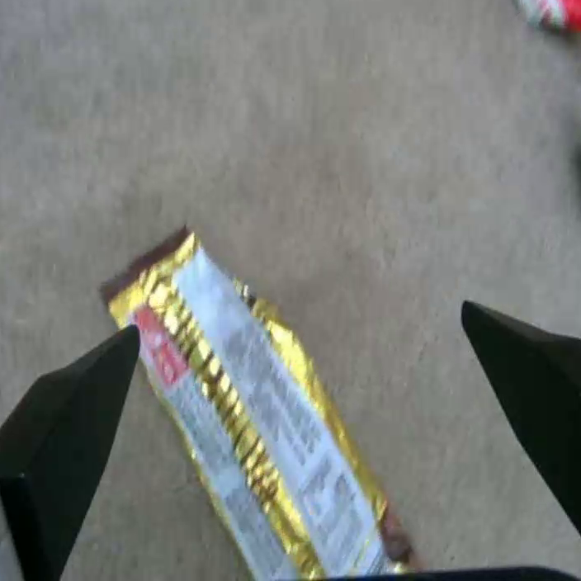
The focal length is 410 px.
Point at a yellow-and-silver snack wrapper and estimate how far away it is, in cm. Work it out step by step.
Position in the image: (262, 408)
Edges: (190, 456), (321, 384)
Apparent size = √((321 - 190)² + (456 - 384)²) = 149 px
Physical size ≈ 7.5 cm
Depth = focal length × physical size / apparent size = 410 × 7.5 / 149 = 20.6 cm
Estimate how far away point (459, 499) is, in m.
0.232
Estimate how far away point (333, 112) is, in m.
0.275
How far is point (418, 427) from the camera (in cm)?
23.6
